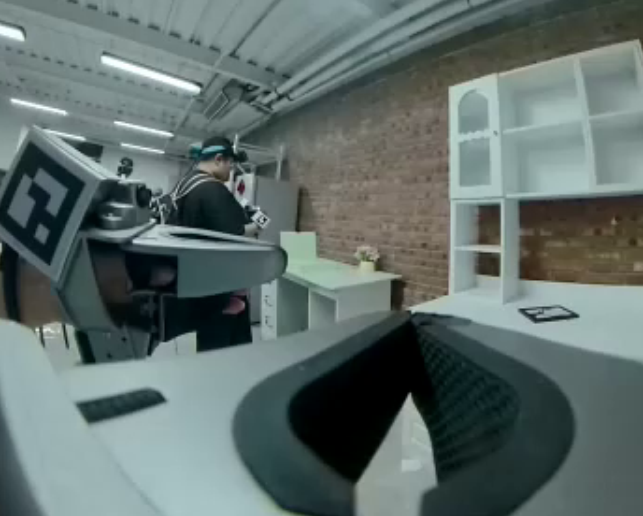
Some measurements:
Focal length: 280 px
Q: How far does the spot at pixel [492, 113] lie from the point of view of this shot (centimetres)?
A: The spot at pixel [492, 113] sits about 105.8 cm away.
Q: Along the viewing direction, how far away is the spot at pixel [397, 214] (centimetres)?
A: It's 206.3 cm away.
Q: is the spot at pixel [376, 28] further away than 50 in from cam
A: yes
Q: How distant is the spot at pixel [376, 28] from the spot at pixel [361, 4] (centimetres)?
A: It comes to 24.1 cm.
